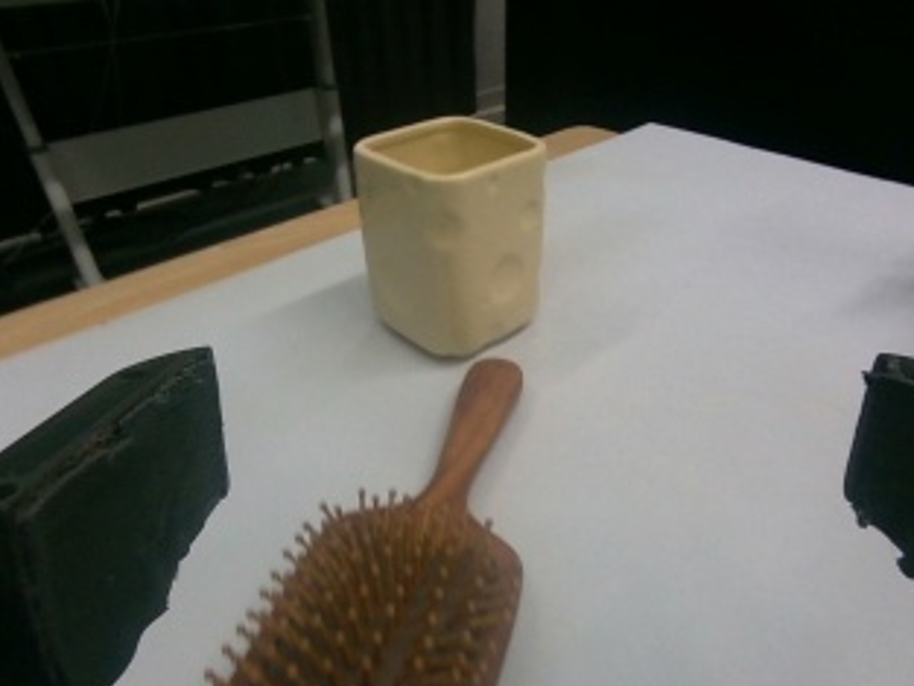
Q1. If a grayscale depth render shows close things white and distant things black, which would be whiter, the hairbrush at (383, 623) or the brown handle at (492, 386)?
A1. the hairbrush

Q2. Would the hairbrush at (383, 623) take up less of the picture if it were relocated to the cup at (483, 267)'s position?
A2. yes

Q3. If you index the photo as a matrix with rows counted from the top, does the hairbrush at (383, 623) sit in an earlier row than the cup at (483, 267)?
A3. no

